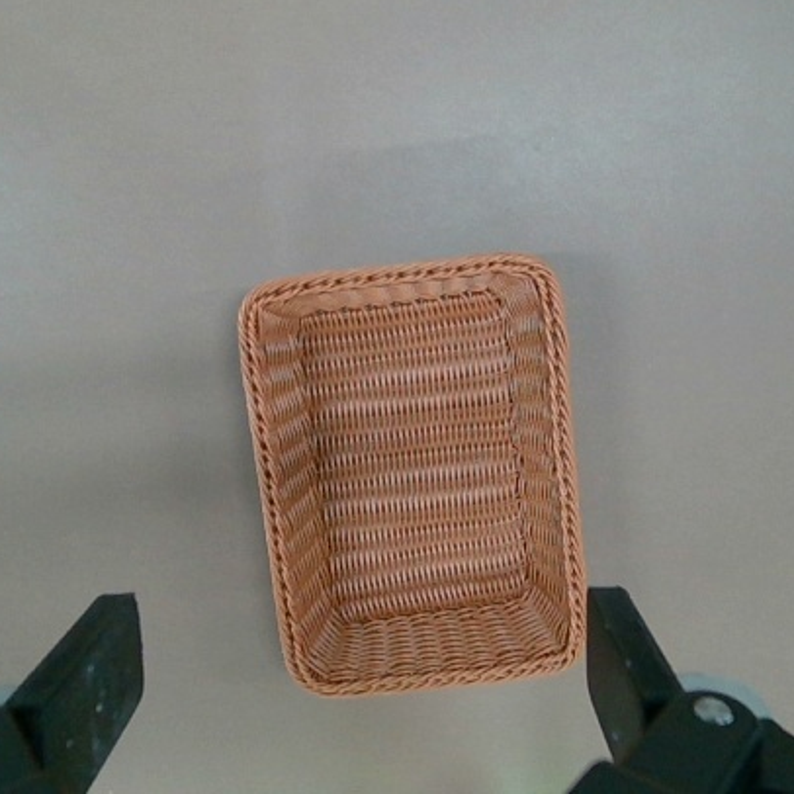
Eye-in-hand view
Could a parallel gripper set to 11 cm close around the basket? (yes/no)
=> No.
